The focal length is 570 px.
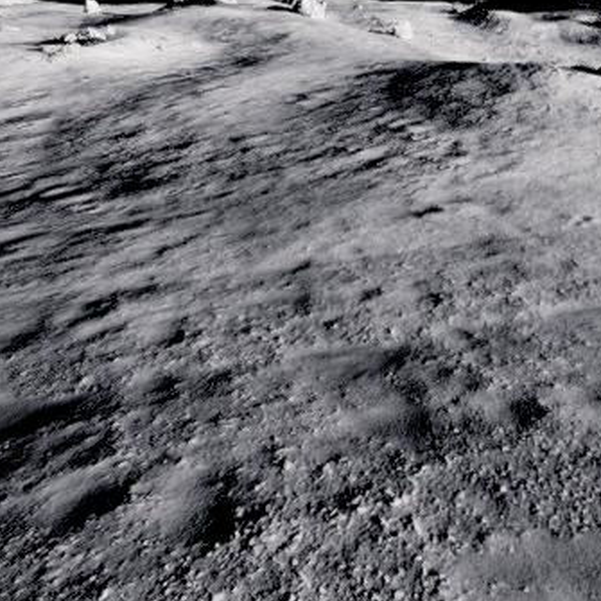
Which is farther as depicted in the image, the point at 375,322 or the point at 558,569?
the point at 375,322

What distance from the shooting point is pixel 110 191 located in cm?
1767

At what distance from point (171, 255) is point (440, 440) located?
7.91 metres

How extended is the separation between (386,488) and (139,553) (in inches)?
76.5

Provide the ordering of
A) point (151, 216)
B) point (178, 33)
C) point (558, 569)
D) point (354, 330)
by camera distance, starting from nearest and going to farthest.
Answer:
point (558, 569) < point (354, 330) < point (151, 216) < point (178, 33)

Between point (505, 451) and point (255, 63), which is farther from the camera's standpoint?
point (255, 63)

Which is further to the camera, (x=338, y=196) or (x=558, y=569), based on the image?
(x=338, y=196)

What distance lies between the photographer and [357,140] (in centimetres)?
2134

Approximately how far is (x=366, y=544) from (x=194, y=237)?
985 cm

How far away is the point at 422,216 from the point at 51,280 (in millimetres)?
8176

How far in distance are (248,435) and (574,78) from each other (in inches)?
1134

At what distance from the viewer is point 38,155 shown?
73.7ft

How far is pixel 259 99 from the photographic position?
29595 mm

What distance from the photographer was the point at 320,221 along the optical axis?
1340cm

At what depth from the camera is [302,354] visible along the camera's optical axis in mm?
7718

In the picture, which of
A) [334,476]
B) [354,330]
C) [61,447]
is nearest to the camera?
[334,476]

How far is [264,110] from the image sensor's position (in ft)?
90.2

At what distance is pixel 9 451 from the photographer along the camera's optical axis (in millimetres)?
5718

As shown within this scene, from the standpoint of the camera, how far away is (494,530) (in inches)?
166

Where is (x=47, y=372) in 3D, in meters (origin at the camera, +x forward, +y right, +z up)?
(7.45, -3.13, -0.88)

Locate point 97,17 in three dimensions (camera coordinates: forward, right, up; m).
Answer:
(79.60, -27.71, 39.24)

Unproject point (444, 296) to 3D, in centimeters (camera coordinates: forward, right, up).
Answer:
(938, 240, 8)

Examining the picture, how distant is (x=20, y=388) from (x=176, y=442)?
8.42ft
